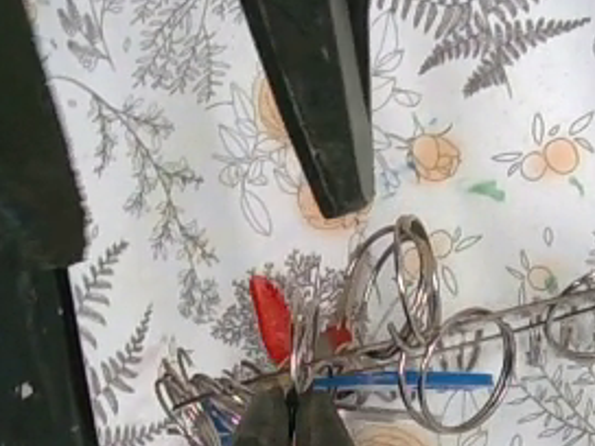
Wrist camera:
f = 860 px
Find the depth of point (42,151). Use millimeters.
approximately 128 mm
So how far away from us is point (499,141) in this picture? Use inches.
approximately 12.0 in
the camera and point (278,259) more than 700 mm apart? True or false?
false
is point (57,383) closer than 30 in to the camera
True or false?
true
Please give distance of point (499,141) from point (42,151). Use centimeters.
approximately 21.0 cm
